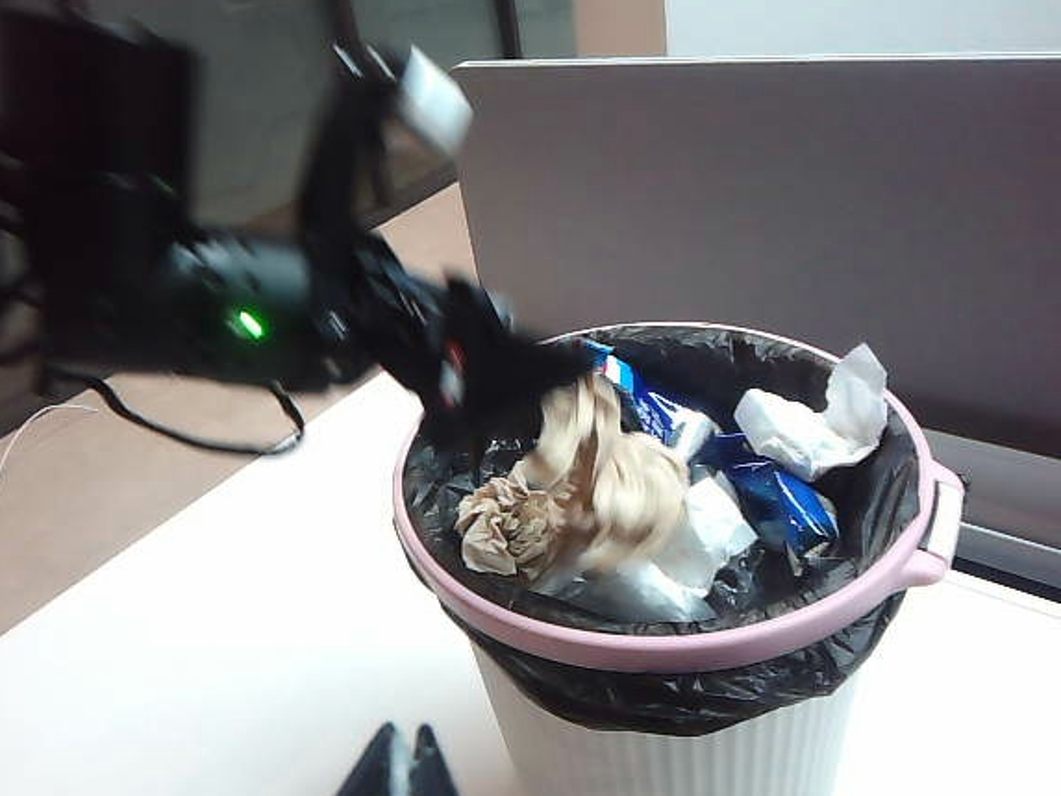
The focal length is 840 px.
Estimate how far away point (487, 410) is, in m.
0.305
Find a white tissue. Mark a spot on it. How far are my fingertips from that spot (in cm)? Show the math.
Where the fingertips would meet: pixel (400, 732), depth ≈ 9.6 cm
White tissue: pixel (811, 443), depth ≈ 38.9 cm
Forward = object depth - fingertip depth = 38.9 - 9.6 = 29.3 cm
Right of the fingertips ≈ 16.2 cm
Down from the fingertips ≈ -1.9 cm
Distance = √(forward² + right² + down²) = √(29.3² + 16.2² + (-1.9)²) = 33.5 cm
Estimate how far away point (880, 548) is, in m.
0.331
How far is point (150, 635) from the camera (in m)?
0.740
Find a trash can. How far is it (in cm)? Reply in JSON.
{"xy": [660, 735], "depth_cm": 33.8}
